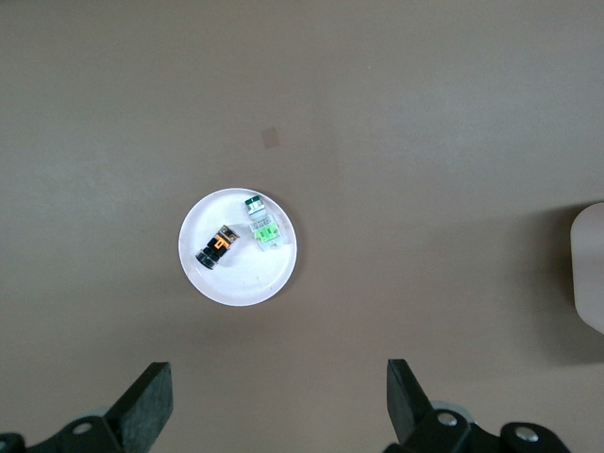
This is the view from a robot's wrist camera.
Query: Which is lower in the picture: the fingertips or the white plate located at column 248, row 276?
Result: The fingertips
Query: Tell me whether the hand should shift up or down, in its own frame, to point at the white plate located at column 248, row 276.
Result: Down
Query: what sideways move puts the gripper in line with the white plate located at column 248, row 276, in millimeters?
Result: Left: 81 millimeters
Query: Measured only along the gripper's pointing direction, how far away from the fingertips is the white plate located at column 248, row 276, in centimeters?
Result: ~42.1 centimeters
